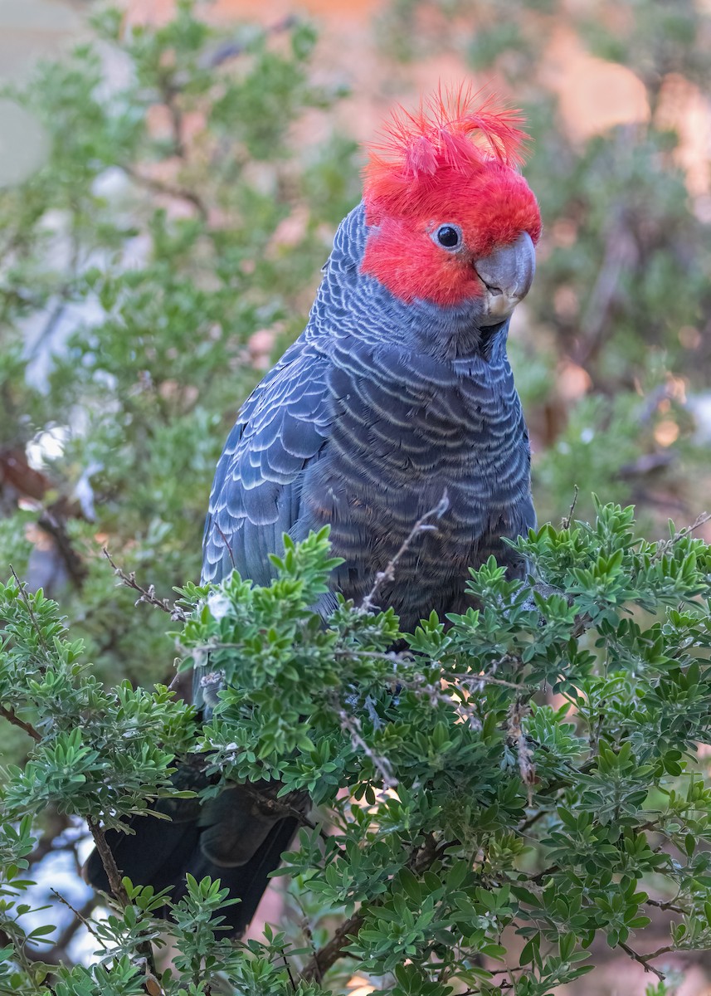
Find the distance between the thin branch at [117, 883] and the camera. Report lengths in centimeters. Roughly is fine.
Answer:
Roughly 47 cm from the viewpoint.
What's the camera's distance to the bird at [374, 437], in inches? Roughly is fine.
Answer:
21 in or so.
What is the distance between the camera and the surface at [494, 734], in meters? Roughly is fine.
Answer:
About 0.44 m from the camera.
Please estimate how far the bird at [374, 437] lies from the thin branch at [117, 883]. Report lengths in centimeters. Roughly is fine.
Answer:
19 cm
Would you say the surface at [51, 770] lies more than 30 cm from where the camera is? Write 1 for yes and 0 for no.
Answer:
1
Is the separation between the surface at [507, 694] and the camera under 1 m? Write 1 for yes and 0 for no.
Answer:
1
